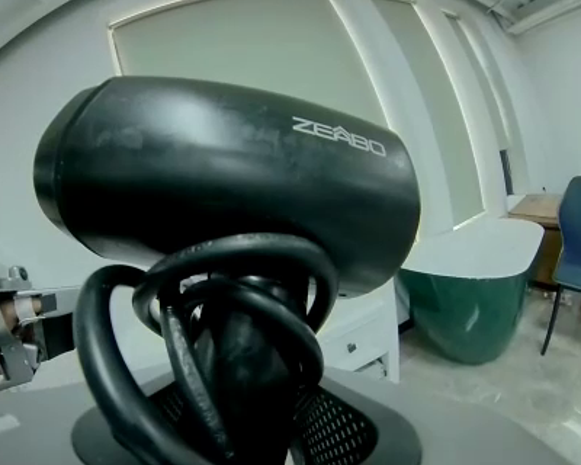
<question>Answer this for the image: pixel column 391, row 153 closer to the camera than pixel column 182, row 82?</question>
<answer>no</answer>
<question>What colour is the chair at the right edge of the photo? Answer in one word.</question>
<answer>Blue</answer>
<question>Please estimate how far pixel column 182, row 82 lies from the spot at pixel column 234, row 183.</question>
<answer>~2.2 in</answer>
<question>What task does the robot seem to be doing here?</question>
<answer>It seems to be handling a hair dryer and its wrapped cord on a table.</answer>
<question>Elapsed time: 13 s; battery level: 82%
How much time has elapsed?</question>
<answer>13 seconds</answer>
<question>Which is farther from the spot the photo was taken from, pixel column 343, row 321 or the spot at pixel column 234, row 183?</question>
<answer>pixel column 343, row 321</answer>
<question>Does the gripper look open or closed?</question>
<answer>Only a bit of metal hardware shows at the left edge, so it isn't clear whether the gripper is open or closed.</answer>
